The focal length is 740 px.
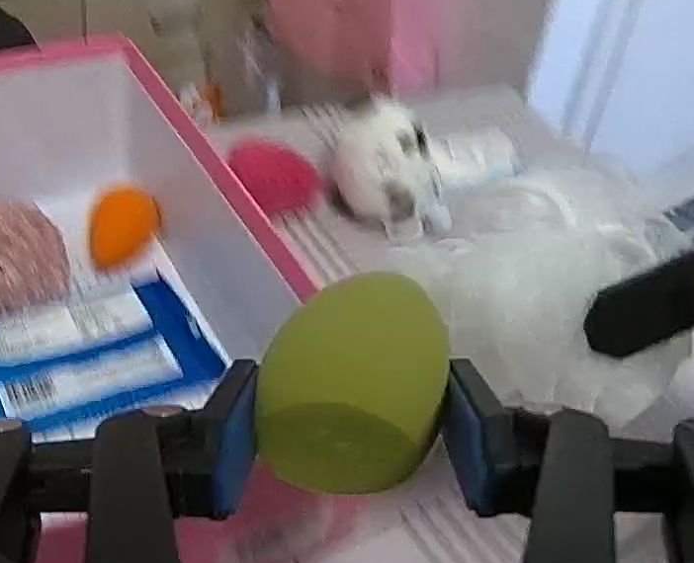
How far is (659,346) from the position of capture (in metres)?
0.162

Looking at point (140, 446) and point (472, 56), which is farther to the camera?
point (472, 56)

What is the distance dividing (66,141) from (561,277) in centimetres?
34.4

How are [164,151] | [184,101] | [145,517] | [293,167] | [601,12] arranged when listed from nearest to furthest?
[145,517], [164,151], [293,167], [601,12], [184,101]

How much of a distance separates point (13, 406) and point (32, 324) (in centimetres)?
5.3

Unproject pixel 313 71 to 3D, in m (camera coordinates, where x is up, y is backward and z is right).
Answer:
(0.338, -1.158, -0.054)

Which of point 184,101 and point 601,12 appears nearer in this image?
point 601,12

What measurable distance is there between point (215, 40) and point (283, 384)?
128.6 centimetres

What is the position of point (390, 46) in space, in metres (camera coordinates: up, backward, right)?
(0.306, -0.931, 0.058)

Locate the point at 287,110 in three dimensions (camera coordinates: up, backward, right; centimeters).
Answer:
(31.1, -131.6, -10.9)

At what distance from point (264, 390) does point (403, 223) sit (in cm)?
35.4

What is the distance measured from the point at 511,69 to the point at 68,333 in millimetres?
694

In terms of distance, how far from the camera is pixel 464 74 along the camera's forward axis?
95.0 centimetres

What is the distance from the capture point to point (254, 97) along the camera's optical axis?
4.260 feet

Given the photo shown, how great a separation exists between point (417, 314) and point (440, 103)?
0.520m

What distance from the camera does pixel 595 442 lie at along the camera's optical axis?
9.6 centimetres

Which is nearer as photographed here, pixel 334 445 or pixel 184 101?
pixel 334 445

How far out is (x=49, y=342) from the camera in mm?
346

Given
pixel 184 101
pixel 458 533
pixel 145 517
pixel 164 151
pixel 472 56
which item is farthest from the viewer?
pixel 184 101

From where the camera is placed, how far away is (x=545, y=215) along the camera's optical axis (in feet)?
0.613

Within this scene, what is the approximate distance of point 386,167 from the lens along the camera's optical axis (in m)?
0.452

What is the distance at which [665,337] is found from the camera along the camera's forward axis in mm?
157

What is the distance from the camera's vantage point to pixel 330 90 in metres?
1.159
